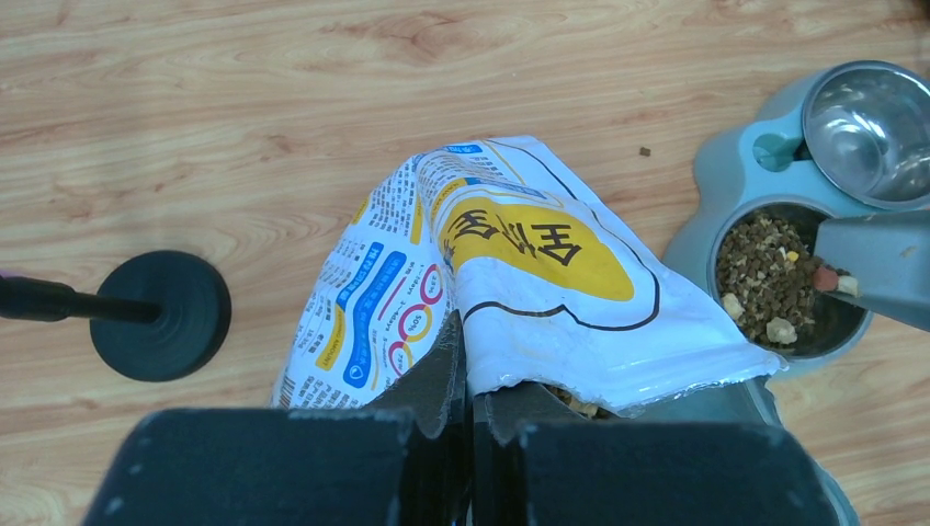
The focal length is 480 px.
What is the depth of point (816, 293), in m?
0.386
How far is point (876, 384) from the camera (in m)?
0.404
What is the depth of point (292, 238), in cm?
41.3
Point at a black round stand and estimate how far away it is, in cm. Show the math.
Pixel: (159, 309)
Edge pixels: (109, 275), (127, 376)
Size in pixels = sqrt((127 - 109)^2 + (376 - 275)^2) = 103 px
Actual size ≈ 8.5 cm
Depth = focal length * actual size / size in pixels = 480 * 8.5 / 103 = 39.6 cm
